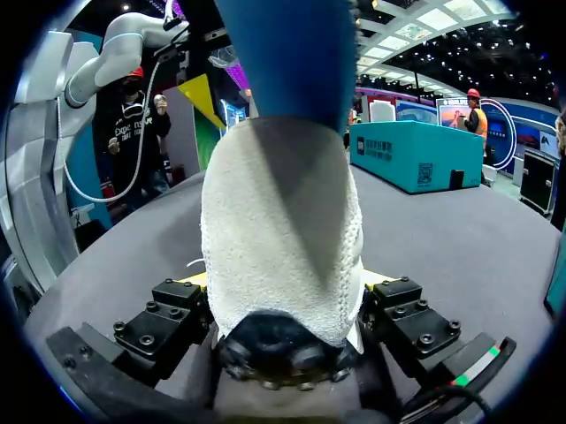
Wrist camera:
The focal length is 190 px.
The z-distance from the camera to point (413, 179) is 12 inches.
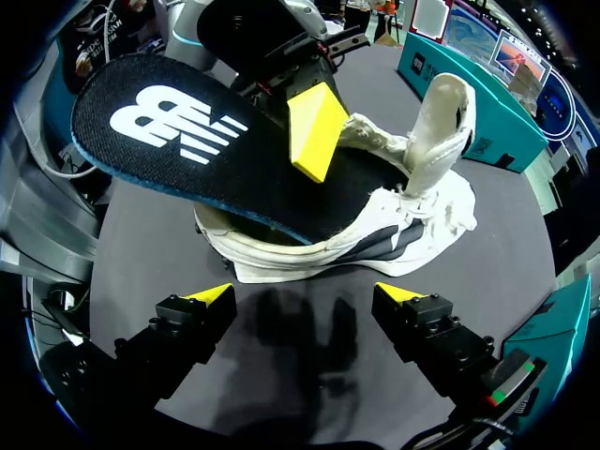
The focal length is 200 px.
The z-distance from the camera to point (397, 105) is 13 inches.
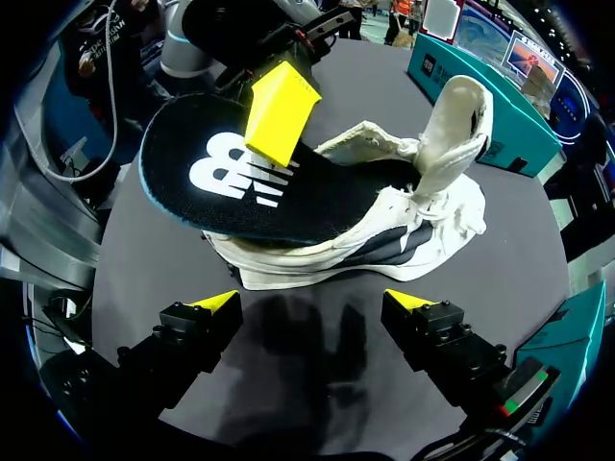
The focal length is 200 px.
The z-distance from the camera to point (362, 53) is 19 inches.
